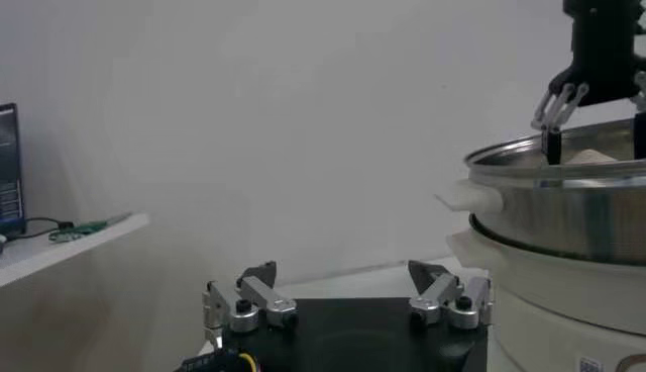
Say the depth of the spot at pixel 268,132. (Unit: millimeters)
646 millimeters
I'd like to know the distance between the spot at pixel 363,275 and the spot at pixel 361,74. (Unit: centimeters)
38.4 centimeters
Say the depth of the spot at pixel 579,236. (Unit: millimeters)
245 millimeters
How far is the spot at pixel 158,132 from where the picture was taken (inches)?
26.2 inches
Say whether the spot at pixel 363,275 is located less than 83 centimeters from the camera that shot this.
yes
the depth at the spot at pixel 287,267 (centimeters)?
69.3 centimeters
